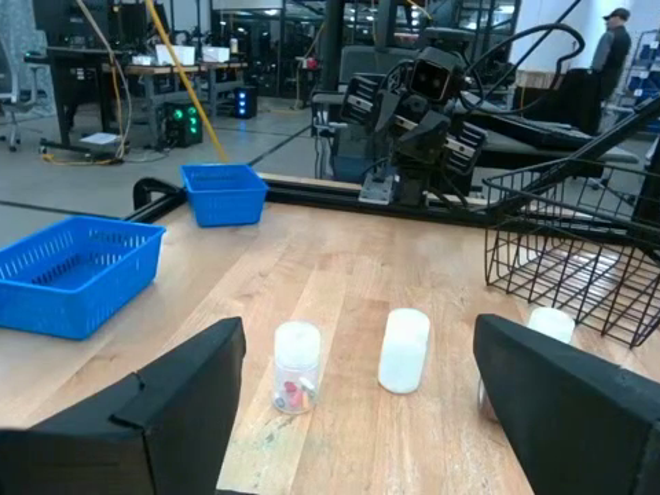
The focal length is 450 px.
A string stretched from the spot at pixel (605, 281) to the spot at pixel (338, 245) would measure 35cm.
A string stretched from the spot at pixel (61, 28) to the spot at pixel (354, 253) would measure 411cm.
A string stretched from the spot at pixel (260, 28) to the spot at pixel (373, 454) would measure 482cm.
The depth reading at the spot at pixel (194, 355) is 8cm.
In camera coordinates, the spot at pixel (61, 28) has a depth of 356cm.
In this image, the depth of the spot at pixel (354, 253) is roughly 60cm.
